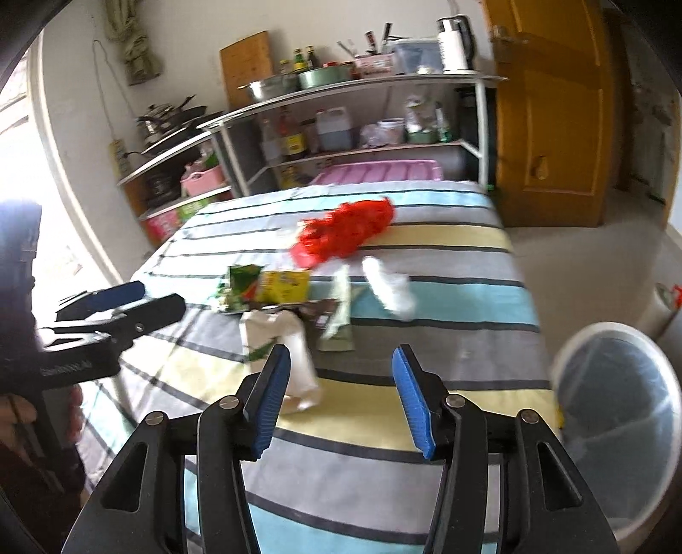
1. The yellow foil packet at x=286, y=284 and the striped tablecloth at x=426, y=238: which of them is farther from the lens?
The striped tablecloth
2. What's the minimum gripper opening that fits around the crumpled red plastic bag at x=345, y=232?
5.0 centimeters
